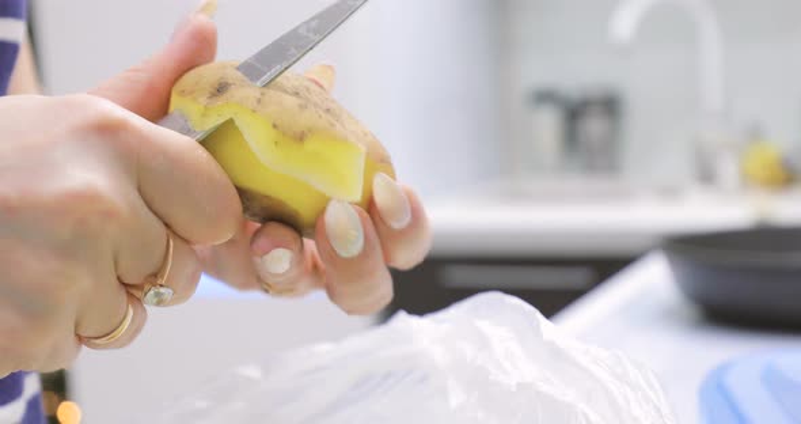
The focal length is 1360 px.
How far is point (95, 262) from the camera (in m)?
0.43
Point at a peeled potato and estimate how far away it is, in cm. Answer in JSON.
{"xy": [281, 142], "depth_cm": 47.1}
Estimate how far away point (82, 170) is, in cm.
42.0
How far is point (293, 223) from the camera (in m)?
0.51
